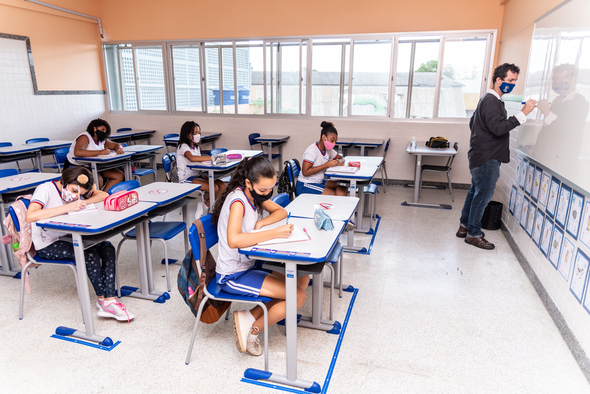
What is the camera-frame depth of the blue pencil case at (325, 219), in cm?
238.9
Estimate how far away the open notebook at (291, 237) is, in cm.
220.5
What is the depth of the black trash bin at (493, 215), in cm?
475.4
